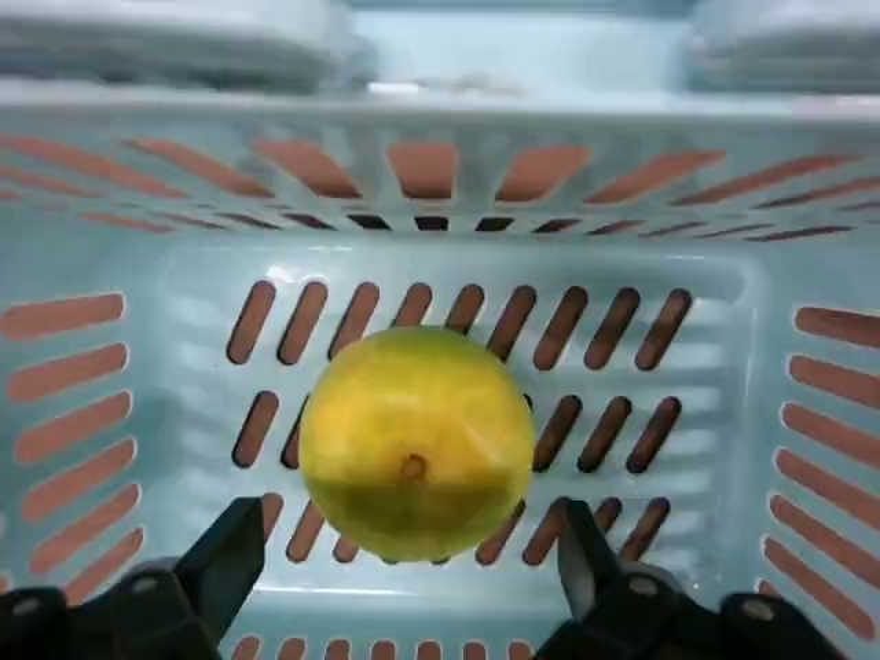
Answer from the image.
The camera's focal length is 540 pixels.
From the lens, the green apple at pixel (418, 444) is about 16.7 centimeters away.
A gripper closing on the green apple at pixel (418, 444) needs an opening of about 7.9 centimeters.
